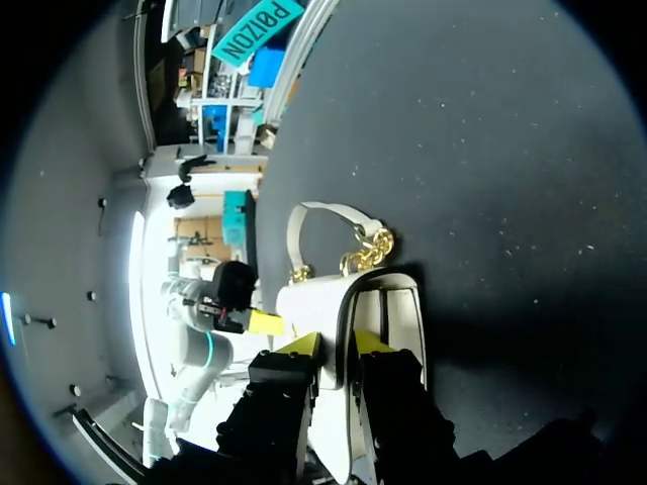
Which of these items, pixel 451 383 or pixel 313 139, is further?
pixel 313 139

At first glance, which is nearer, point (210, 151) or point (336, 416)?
point (336, 416)

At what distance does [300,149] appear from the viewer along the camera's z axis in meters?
0.30

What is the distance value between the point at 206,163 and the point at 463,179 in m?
3.70

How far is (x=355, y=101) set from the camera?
163mm

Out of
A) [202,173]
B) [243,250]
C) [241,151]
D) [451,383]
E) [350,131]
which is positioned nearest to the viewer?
[451,383]

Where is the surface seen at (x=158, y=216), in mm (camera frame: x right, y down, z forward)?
(-2958, -582, 2654)

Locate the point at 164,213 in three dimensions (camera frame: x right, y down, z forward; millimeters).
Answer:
(-2860, -634, 2716)

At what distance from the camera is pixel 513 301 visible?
6.5 centimetres

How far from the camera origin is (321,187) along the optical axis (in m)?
0.23

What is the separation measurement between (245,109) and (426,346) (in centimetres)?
329.5

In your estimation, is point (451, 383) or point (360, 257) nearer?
point (451, 383)

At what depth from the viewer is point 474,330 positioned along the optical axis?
81mm

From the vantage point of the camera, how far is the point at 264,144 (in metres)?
3.13

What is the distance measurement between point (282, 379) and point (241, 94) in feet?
9.94

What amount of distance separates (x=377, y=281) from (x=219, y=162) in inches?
147.75

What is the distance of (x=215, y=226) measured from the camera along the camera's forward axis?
303.9cm

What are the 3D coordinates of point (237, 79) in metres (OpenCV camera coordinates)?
(-1.176, -2.071, 1.748)

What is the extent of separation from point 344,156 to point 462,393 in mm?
206

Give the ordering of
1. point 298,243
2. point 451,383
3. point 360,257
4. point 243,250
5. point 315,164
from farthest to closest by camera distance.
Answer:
point 243,250
point 298,243
point 315,164
point 360,257
point 451,383

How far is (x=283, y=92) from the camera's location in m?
0.72

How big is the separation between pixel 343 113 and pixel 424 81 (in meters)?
0.11

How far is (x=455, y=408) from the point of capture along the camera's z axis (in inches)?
3.26
